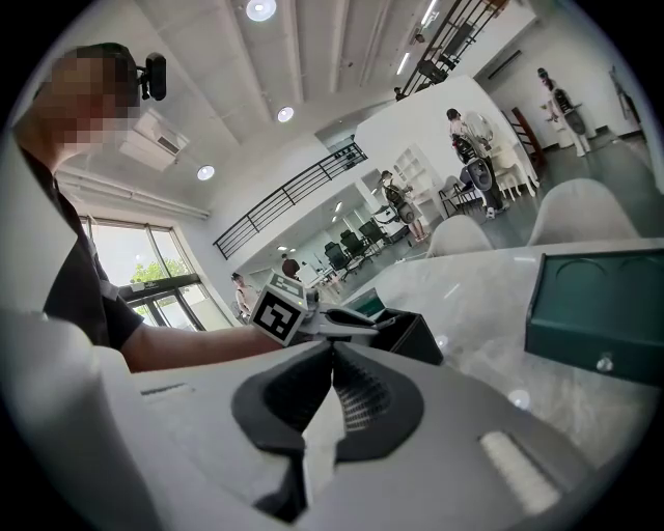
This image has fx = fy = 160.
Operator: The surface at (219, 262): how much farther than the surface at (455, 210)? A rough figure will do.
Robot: 1.4 meters
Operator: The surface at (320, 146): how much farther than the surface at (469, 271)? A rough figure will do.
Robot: 4.5 meters
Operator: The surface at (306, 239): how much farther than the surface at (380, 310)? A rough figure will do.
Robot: 6.5 meters
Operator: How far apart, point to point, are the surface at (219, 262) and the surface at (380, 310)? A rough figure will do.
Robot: 5.6 meters
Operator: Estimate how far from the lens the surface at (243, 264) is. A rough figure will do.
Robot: 5.0 meters
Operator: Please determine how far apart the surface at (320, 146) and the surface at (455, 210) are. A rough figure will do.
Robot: 4.8 meters
